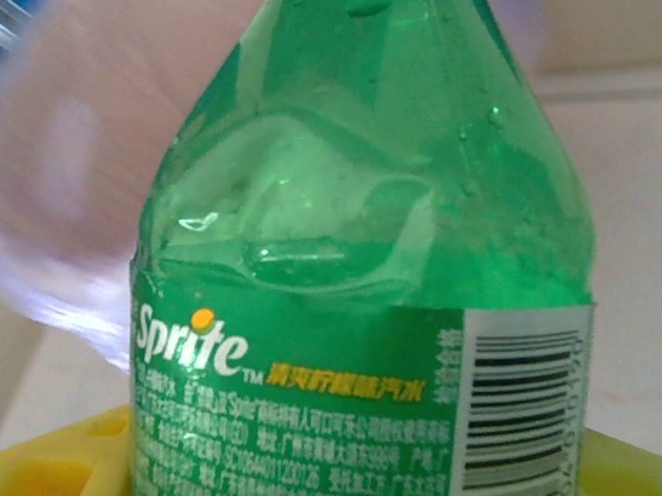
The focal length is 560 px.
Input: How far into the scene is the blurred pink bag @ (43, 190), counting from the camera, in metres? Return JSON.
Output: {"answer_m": 0.300}
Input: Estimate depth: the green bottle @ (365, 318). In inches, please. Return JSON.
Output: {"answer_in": 2.0}
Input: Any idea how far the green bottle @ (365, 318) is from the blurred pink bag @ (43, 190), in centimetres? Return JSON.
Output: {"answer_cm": 29.8}
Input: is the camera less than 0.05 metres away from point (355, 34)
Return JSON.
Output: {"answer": false}
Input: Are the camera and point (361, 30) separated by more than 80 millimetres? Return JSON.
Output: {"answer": false}
